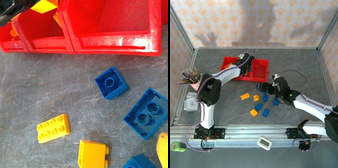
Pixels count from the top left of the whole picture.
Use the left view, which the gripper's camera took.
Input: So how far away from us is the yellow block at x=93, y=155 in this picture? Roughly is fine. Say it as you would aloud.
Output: Eight inches
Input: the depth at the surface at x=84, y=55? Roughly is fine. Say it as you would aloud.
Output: Eleven inches
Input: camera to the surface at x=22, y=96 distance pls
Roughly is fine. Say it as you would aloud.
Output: Fourteen inches
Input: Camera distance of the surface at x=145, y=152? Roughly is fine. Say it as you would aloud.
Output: Seven inches
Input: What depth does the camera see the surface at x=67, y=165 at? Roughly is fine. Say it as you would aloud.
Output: Nine inches
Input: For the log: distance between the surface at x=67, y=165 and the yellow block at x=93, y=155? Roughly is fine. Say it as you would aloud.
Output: Three inches
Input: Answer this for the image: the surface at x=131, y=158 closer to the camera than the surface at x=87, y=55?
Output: Yes
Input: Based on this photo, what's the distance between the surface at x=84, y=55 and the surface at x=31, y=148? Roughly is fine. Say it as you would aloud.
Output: Eight inches
